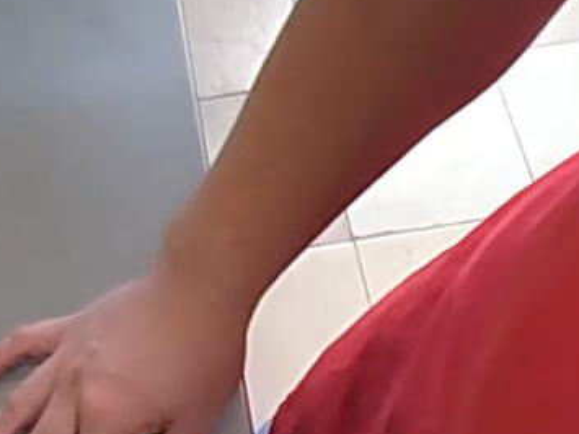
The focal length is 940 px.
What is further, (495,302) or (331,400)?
(331,400)

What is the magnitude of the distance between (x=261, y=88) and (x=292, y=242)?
0.072m

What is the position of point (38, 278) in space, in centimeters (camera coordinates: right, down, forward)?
(-14.4, 3.5, 52.5)

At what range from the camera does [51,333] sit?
491 mm

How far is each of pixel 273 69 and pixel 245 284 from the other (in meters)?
0.100

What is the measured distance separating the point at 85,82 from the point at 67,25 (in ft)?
0.159

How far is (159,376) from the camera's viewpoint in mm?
444

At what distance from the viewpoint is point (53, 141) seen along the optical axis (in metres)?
0.581

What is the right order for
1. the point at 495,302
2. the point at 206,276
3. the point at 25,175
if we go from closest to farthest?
the point at 495,302 → the point at 206,276 → the point at 25,175

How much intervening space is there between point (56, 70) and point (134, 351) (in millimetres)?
237

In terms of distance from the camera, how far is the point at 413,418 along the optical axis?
460 mm

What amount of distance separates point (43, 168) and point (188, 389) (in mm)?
194

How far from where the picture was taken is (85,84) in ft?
1.979

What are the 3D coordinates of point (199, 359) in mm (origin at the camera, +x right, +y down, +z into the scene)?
(-43, 69, 447)

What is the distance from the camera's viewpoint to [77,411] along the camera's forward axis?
0.446 meters

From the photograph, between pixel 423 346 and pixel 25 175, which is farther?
pixel 25 175

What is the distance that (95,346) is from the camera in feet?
1.503

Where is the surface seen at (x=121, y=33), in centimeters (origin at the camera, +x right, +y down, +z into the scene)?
(-11.2, -12.2, 62.1)

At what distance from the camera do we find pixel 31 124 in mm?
583

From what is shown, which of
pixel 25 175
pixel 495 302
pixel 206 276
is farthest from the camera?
pixel 25 175

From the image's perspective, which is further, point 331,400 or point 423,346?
point 331,400

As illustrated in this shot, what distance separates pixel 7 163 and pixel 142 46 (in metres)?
0.121

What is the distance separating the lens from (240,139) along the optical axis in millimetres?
433
